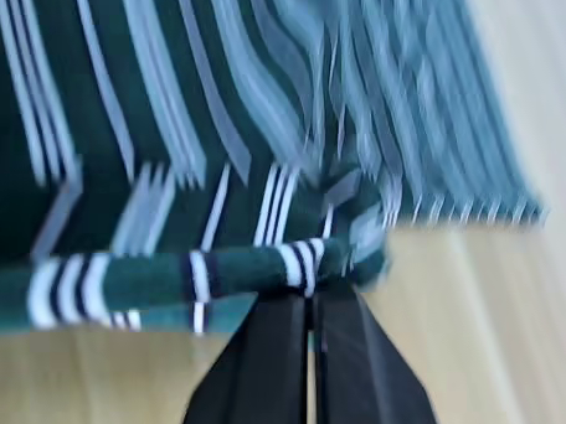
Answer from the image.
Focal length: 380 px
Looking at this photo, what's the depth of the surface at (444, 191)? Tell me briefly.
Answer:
That's 26.2 centimetres.
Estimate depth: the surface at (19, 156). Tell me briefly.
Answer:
The surface at (19, 156) sits about 14.7 centimetres away.
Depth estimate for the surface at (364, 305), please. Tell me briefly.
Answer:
It's about 7.2 centimetres away.
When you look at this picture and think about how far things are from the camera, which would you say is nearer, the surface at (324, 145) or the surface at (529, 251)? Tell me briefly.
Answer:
The surface at (324, 145) is nearer.
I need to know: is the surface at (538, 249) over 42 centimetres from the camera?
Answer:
no
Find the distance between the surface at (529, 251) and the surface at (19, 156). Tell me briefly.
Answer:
They're about 33.0 centimetres apart.
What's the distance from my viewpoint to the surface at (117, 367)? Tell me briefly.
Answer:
13.0 centimetres from the camera.
